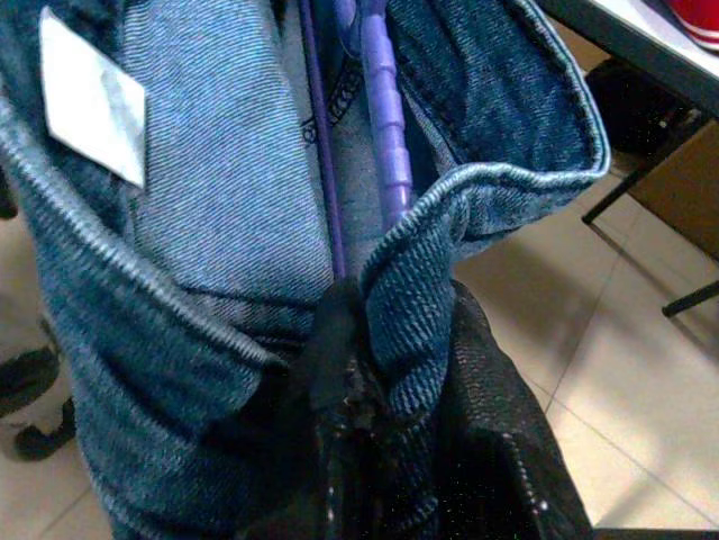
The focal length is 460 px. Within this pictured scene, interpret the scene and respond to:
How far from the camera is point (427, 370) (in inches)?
2.43

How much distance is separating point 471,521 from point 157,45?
5.12 inches

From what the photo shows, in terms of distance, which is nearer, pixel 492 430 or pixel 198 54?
pixel 492 430

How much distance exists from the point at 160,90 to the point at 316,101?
2.03 inches

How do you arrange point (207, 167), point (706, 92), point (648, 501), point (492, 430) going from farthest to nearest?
point (648, 501), point (706, 92), point (207, 167), point (492, 430)

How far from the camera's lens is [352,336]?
0.066 metres

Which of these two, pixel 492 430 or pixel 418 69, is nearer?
pixel 492 430

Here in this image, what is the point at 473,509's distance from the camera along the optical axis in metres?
0.055

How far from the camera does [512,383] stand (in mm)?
61

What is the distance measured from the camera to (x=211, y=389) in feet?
0.257

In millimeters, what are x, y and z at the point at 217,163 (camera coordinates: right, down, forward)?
(-34, -25, 115)

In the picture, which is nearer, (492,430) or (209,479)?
(492,430)

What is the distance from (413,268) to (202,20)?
10.5 cm

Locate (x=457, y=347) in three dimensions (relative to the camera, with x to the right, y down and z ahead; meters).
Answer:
(0.015, 0.012, 0.065)

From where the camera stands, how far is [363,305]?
70 millimetres

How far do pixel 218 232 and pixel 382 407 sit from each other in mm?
65

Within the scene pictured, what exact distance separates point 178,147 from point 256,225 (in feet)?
0.096

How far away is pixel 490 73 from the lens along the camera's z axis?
12.4 centimetres

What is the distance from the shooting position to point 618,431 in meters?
0.929

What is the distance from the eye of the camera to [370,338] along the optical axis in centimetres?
6.7

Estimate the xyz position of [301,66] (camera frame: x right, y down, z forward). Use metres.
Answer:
(-0.016, -0.062, 0.145)

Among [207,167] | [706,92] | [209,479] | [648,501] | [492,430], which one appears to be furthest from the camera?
[648,501]
